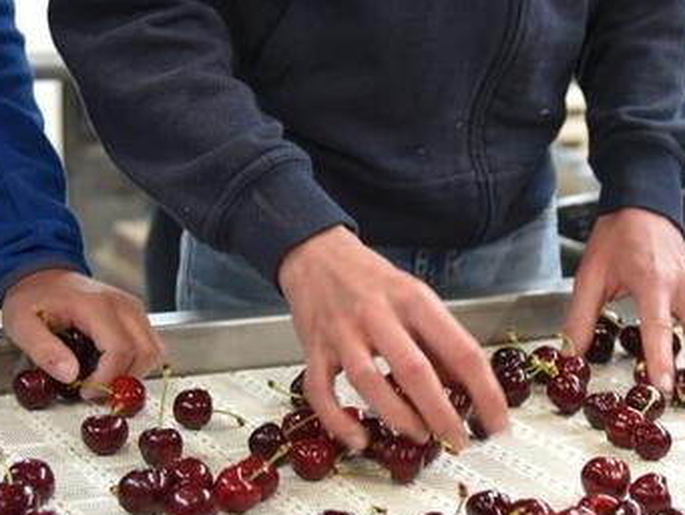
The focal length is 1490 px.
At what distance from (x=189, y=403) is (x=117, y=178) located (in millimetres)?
3000

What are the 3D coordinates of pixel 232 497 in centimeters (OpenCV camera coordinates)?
(-9, 20, 123)

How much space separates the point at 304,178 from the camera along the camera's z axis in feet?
4.31

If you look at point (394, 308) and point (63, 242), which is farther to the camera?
point (63, 242)

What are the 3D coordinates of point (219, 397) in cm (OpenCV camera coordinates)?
(-12, 14, 150)

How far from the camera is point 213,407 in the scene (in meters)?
1.46

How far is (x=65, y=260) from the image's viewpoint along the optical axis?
1554 mm

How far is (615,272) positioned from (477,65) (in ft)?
0.87

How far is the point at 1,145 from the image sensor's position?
1.59 meters

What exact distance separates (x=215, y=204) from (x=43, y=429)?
28 cm

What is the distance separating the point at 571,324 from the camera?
5.13 feet

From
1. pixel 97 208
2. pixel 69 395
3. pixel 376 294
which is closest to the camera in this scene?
pixel 376 294

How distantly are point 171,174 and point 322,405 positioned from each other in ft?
0.89

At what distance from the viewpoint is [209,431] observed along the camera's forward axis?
141cm

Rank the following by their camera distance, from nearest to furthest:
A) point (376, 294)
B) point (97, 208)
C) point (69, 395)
point (376, 294)
point (69, 395)
point (97, 208)

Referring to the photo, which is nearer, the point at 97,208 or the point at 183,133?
the point at 183,133

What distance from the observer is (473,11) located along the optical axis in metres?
1.58

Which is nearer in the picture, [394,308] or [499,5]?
[394,308]

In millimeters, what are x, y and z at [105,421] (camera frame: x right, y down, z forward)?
(-215, 148, 1349)

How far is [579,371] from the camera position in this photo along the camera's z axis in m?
1.49

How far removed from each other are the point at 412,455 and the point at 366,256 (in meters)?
0.18

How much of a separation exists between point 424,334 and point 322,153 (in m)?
0.49

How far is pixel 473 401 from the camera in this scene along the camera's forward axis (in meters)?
1.22
